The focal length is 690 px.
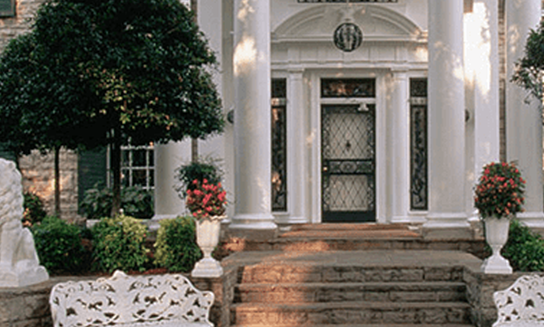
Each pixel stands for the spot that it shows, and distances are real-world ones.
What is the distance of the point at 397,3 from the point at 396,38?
2.53 feet

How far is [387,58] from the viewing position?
12.7m

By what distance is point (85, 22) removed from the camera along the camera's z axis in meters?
9.12

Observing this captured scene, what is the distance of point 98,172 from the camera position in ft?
49.1

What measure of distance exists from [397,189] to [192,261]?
16.0ft

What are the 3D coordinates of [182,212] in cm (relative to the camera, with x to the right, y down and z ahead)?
(-134, 74, 1091)

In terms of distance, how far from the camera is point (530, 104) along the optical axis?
33.3 ft

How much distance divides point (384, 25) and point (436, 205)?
4.40 m

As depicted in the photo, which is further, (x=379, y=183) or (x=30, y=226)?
(x=379, y=183)

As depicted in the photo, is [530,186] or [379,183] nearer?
[530,186]

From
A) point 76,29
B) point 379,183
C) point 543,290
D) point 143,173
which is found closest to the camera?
point 543,290

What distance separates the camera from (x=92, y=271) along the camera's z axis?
9.70 meters

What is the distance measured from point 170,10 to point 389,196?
217 inches

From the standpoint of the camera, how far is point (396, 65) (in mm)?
12676

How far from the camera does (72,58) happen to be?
906cm

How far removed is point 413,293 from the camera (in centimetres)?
788

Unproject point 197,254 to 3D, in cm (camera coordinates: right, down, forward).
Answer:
(-92, 116, 915)

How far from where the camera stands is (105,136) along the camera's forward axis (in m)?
9.96

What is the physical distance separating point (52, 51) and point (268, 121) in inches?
120

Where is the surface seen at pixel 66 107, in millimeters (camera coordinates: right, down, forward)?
(-2559, -721, 9193)

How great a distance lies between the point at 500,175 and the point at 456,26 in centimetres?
300

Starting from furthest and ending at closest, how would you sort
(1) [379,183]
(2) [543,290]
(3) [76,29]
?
(1) [379,183] → (3) [76,29] → (2) [543,290]

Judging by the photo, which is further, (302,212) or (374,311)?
(302,212)
